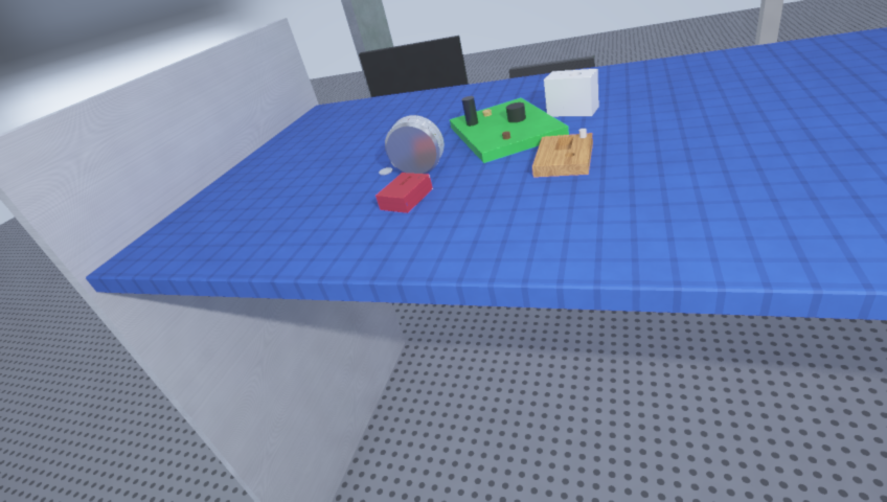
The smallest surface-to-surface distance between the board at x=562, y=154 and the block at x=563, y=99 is 10.7 cm.
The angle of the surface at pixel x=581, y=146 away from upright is 90°.
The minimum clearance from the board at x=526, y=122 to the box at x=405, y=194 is 9.4 cm.
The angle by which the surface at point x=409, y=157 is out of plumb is 0°.
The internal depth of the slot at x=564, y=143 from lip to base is 1.3 cm.
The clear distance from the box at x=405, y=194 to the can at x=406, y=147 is 3.1 cm.
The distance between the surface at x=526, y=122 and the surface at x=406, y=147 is 20.6 cm.
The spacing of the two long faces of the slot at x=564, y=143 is 2.2 cm.
